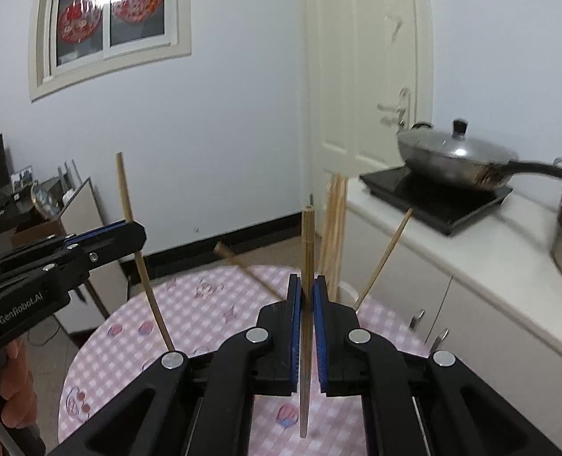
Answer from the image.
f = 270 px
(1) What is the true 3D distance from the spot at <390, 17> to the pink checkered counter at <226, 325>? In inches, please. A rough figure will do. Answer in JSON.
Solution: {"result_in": 46}
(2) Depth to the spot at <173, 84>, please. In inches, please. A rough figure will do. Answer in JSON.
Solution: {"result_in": 51}
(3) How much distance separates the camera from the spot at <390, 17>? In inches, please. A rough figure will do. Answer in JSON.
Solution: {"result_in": 31}
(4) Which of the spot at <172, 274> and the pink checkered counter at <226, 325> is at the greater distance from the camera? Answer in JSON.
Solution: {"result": "spot at <172, 274>"}
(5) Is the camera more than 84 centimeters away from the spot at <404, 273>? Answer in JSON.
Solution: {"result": false}
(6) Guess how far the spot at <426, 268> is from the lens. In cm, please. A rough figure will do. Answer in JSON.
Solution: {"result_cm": 44}
